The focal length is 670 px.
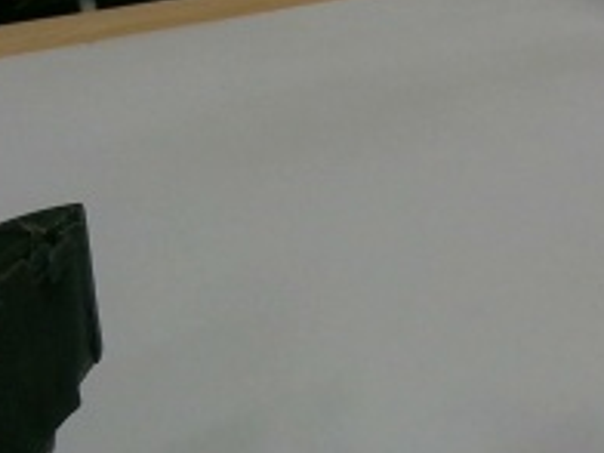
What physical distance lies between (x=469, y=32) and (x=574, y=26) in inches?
3.04

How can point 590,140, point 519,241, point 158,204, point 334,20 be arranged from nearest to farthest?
point 519,241, point 158,204, point 590,140, point 334,20

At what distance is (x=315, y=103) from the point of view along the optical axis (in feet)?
1.177

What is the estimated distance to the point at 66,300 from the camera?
84 mm

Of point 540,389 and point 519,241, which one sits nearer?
point 540,389

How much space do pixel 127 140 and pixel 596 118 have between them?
24.3cm

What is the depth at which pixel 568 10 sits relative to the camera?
0.461 m

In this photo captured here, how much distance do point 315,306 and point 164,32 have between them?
0.256 metres

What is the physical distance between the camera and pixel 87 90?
37.0cm

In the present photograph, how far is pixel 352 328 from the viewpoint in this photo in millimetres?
237

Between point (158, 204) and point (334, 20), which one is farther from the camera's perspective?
point (334, 20)

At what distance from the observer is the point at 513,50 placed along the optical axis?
0.411m

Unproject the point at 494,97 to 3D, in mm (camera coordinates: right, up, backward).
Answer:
(108, 72, -365)

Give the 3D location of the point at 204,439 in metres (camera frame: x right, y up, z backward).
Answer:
(-0.029, -0.064, -0.206)

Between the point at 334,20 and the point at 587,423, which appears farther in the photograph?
the point at 334,20

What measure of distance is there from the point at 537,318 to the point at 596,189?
9.2 cm

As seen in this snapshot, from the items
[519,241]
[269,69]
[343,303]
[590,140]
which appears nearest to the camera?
[343,303]

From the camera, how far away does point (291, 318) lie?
0.792ft

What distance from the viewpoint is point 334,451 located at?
0.201 metres

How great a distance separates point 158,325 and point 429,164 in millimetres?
148

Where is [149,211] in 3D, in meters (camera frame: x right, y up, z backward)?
(-0.064, 0.007, -0.289)

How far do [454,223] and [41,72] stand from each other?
9.87 inches

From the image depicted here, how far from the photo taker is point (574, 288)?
251mm
